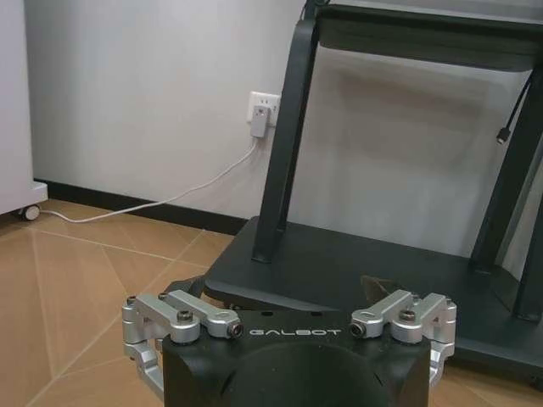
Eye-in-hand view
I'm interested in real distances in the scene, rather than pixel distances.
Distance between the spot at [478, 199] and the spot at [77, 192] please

approximately 1.208 m

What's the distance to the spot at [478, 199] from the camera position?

approximately 0.907 m

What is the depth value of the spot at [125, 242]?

approximately 0.872 m

